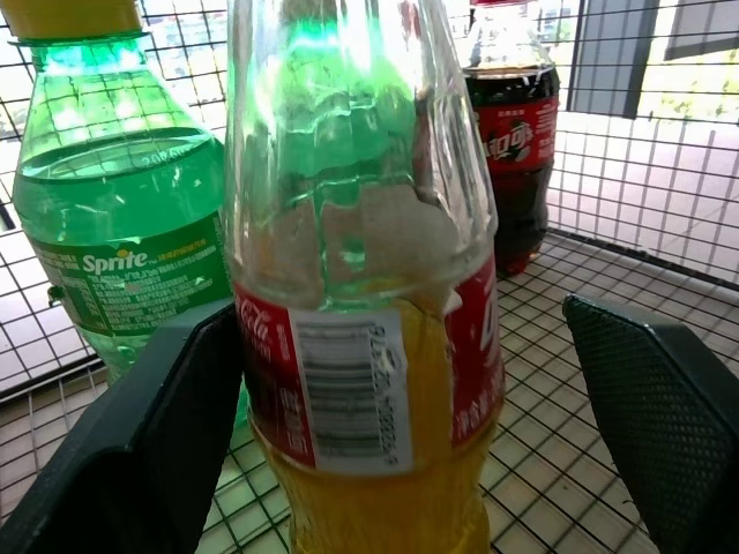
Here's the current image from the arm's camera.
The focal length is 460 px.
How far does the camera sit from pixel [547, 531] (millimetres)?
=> It's about 144 millimetres away.
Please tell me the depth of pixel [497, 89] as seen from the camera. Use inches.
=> Depth: 8.9 inches.
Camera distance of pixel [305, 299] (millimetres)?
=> Depth: 65 millimetres.
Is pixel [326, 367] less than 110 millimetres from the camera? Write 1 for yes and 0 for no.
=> 1
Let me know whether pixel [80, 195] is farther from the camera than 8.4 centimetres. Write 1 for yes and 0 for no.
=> 1
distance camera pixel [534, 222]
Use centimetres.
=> Close to 26.6 centimetres.
